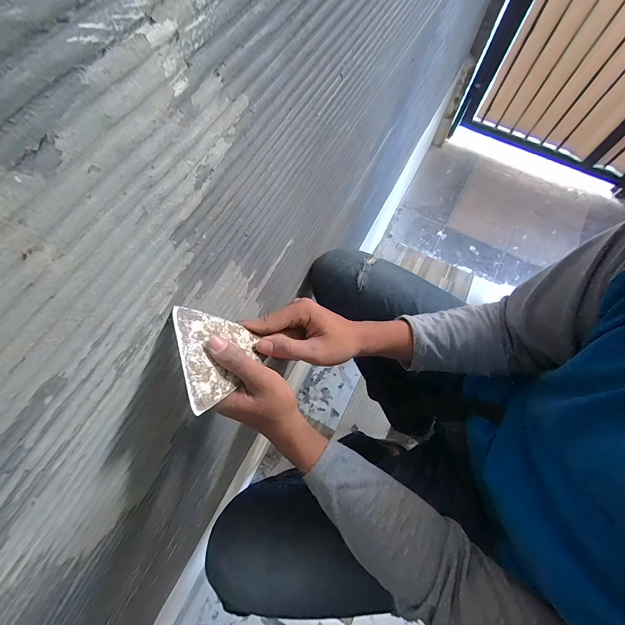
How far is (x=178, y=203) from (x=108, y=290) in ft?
0.240

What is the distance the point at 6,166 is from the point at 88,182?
33 mm

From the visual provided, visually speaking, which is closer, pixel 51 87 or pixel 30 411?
pixel 51 87

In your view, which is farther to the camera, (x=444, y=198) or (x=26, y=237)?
(x=444, y=198)

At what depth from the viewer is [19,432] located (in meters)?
0.176

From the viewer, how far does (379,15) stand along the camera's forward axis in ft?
1.205

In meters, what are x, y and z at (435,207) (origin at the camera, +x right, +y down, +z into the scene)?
(0.701, -0.595, 1.710)

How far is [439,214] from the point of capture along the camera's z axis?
1.695 meters

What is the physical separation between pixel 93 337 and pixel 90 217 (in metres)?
0.078

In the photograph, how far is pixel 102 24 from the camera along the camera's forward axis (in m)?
0.126

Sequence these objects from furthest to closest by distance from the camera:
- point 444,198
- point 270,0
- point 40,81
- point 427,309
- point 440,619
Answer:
point 444,198 → point 427,309 → point 440,619 → point 270,0 → point 40,81

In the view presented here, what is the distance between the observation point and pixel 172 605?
1.034 metres

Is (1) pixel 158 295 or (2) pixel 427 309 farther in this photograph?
(2) pixel 427 309

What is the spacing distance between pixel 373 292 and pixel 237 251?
27.2 centimetres

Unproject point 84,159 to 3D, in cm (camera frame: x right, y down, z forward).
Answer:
(-10.8, -7.2, 14.3)

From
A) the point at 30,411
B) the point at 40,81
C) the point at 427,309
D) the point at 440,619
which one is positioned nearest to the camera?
the point at 40,81

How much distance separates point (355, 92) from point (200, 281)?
0.336 meters

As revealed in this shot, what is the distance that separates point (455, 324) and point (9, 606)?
47.7 centimetres

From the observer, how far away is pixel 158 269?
22.0 centimetres

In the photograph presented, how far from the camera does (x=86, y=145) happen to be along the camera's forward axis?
5.57 inches

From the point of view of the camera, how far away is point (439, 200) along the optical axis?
172.1 centimetres

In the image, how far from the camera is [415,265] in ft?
5.166

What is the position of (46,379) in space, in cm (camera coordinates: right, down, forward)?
(-15.4, 3.9, 17.7)
